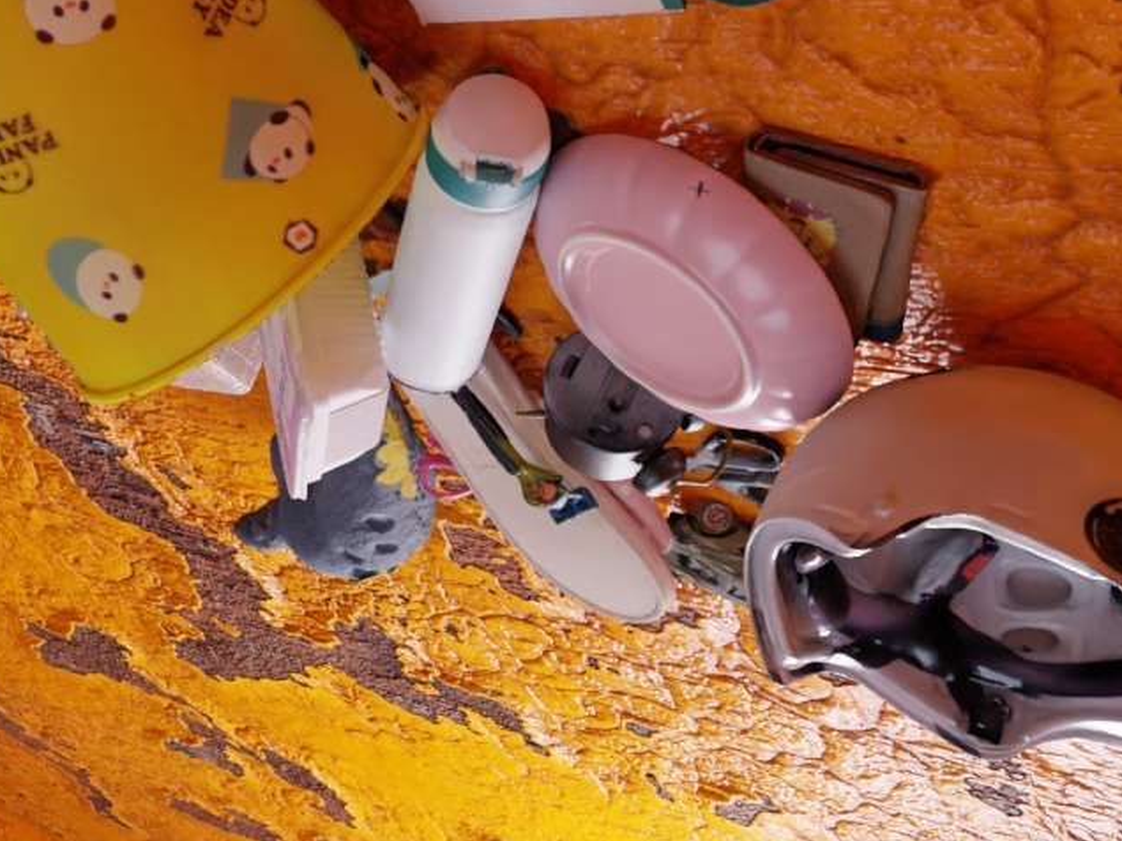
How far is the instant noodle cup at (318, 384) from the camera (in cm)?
96.4
